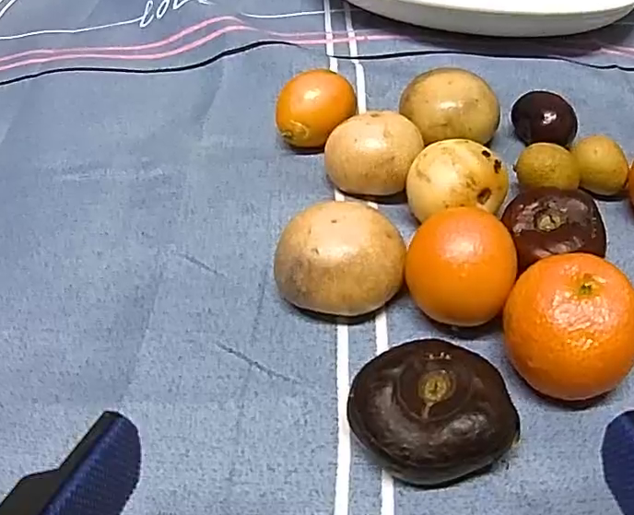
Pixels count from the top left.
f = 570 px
Need to know if point (170, 398) is further from the camera than point (539, 310). Write 1 for yes and 0 for no.
Answer: 1
Between point (577, 450) and point (38, 201), what's the distance? Answer in a sentence.
Answer: The actual distance between point (577, 450) and point (38, 201) is close to 9.9 inches.
Give the depth of point (38, 201) relative to the camera. Answer in a sentence.
Answer: The camera sees point (38, 201) at a depth of 10.0 inches.
Point (0, 51) closer than 6 inches to the lens? Write 1 for yes and 0 for no.
Answer: 0
Please report the distance between the lens and point (239, 412). Answer in a sentence.
Answer: The distance from the camera to point (239, 412) is 6.9 inches.
Is point (577, 450) farther from the camera than point (451, 204)? Write 1 for yes and 0 for no.
Answer: 0
